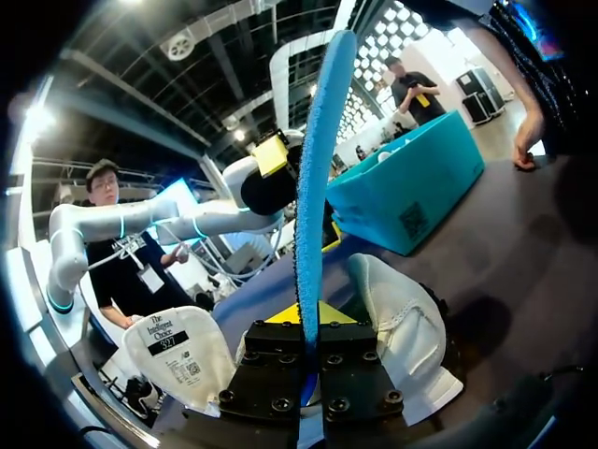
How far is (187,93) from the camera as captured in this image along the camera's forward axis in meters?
3.267

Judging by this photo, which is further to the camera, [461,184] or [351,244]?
[351,244]

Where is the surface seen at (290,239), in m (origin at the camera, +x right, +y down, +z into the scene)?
(-0.210, 0.094, 1.861)

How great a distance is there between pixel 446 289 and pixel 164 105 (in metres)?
5.705

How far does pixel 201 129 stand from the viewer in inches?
191.95

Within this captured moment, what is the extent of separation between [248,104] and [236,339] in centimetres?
642.2

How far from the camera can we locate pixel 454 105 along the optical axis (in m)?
3.333

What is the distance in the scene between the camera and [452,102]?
10.882 feet

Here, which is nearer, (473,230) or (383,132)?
(473,230)

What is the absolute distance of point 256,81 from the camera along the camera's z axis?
4323 mm

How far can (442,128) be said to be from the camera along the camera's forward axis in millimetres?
263

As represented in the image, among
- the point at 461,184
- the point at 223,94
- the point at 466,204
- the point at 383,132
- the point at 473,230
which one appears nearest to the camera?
the point at 473,230

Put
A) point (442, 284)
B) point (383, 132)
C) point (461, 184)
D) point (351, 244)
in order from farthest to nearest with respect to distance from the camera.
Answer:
point (383, 132), point (351, 244), point (461, 184), point (442, 284)

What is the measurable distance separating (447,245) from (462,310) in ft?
0.383

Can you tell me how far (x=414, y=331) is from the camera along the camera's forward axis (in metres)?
0.078

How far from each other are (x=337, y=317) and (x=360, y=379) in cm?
4.3

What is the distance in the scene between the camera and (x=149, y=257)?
0.691 meters

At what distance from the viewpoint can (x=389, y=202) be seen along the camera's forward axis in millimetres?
259

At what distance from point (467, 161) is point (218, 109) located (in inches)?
250.39

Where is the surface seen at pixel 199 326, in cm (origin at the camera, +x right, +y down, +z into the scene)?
(-8.2, 7.0, 11.3)

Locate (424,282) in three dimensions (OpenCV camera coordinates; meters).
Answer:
(0.137, 0.064, 0.205)

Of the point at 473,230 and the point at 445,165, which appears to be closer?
the point at 473,230

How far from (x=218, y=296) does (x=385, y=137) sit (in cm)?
716.5
